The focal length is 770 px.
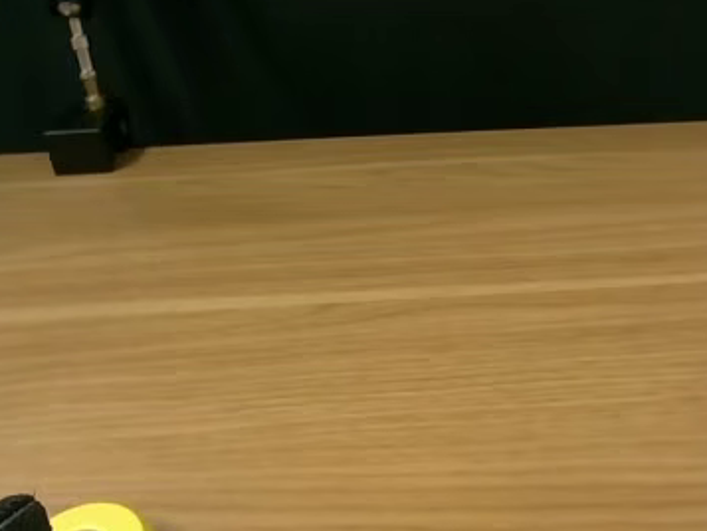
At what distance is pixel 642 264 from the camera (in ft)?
1.397

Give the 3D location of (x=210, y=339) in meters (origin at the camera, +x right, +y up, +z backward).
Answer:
(-0.072, -0.038, -0.400)

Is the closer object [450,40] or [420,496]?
[420,496]

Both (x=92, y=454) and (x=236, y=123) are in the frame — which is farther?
(x=236, y=123)

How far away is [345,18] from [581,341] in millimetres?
422

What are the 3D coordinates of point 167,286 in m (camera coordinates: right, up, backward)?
(-0.105, -0.012, -0.448)

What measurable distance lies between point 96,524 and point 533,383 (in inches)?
7.49

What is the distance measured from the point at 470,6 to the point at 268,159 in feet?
0.779

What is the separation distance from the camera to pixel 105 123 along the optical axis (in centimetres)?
59.6

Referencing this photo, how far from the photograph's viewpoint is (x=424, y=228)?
1.576 ft

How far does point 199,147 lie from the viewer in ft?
2.037

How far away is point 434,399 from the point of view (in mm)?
347

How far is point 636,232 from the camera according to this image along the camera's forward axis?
0.457 m

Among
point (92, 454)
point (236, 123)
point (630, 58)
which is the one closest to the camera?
point (92, 454)

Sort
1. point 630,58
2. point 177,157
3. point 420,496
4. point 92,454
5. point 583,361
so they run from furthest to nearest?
point 630,58, point 177,157, point 583,361, point 92,454, point 420,496

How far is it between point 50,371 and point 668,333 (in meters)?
0.305

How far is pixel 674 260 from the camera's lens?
427 mm

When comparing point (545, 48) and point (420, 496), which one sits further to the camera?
point (545, 48)

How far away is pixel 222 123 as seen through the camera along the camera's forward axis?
0.745 meters

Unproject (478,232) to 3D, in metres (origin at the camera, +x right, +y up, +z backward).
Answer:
(0.078, 0.020, -0.473)

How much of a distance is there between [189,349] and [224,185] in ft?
0.627

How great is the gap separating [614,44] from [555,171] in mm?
216

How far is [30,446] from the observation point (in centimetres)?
34.3
